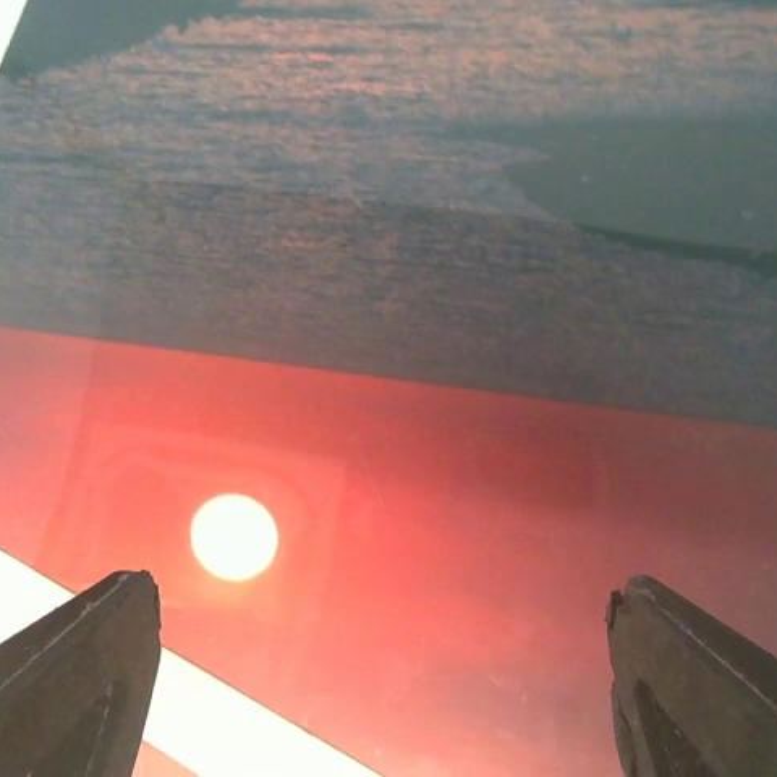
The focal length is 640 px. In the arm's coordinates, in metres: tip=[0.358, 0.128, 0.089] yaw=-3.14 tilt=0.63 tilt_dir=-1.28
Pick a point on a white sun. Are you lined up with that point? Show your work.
White sun: pixel (233, 536)
Spot straight below the gripper: (442, 555)
Error right in the picture ≈ -0.058 m
Error up in the picture ≈ 0.003 m
Picture right, in the arm's axes = (cos(yaw), sin(yaw)) = (cos(-3.14), sin(-3.14)) = (-1.000, -0.002)
Picture up, in the arm's axes = (-sin(yaw), cos(yaw)) = (0.002, -1.000)
Move = error right * picture right + error up * picture up = -0.058 * (-1.000, -0.002) + 0.003 * (0.002, -1.000) = (0.058, -0.003) m
New position = tip + move = (0.358, 0.128) + (0.058, -0.003) = (0.416, 0.125) m
Length of the move = sqrt(0.058^2 + (-0.003)^2) = 0.058 m
Lined up (within 0.02 m)? 0.058 >= 0.02, so no
